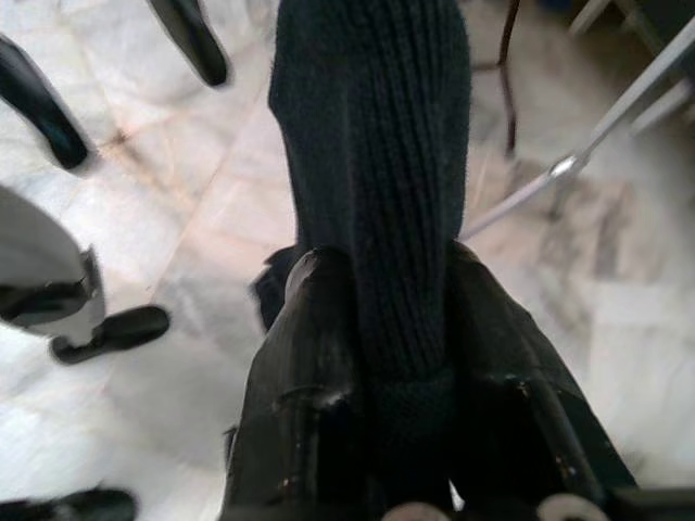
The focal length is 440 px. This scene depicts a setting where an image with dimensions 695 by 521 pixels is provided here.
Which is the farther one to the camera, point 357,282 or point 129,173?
point 129,173

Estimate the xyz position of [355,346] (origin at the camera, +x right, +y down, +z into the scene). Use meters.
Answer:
(0.001, 0.013, 0.061)

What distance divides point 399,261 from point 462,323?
1.4 cm

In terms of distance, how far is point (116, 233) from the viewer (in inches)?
34.96

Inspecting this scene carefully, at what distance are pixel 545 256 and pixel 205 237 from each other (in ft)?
2.385

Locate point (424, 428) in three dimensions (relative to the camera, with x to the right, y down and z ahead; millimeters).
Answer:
(11, 24, 60)

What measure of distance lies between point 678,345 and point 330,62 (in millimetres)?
1155

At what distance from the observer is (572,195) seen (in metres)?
1.000

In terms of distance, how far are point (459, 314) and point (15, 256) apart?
0.422 metres

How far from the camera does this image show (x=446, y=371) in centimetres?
6.0

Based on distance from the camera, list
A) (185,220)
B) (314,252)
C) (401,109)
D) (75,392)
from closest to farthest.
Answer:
(401,109) → (314,252) → (75,392) → (185,220)

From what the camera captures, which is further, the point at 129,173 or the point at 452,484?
the point at 129,173

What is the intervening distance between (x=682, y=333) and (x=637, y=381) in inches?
6.56

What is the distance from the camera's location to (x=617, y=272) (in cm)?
96.4

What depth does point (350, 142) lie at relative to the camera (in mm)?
61

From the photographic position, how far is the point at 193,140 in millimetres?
984

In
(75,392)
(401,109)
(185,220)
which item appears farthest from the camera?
(185,220)

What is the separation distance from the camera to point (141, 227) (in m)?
0.901

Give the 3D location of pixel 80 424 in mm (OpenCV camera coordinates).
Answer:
(-450, 290, 737)

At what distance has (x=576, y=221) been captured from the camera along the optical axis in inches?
38.67

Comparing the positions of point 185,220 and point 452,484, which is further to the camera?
point 185,220

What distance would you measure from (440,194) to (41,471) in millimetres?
897

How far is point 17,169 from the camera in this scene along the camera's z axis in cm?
90.0
